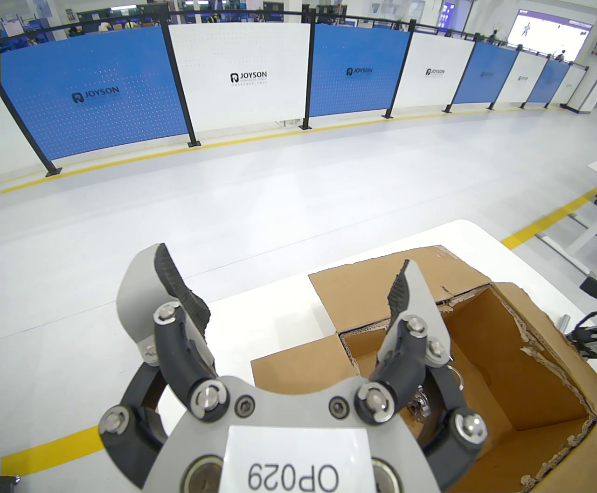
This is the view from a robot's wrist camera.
[request] How far is the box at (466,326) from point (156,81)? Use centimeters. Return JSON.
[reply] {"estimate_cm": 277}
[request] What's the z-distance of point (373,11) from the camera? Use centimeters. Return JSON.
[reply] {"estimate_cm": 339}
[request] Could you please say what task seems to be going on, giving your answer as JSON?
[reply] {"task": "reaching toward an open cardboard box, possibly to pick up or place an item"}
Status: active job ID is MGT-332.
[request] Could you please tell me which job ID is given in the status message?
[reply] The job ID given is MGT-332.
[request] Depth reading at point (214,135)? Use centimeters. Return JSON.
[reply] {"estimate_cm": 258}
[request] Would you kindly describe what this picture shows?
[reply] A two-fingered robot gripper is held over a white table with an open cardboard box, in a bright indoor space with blue and white barrier panels in the background.
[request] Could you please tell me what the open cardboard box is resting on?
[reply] The open cardboard box is resting on a white table.
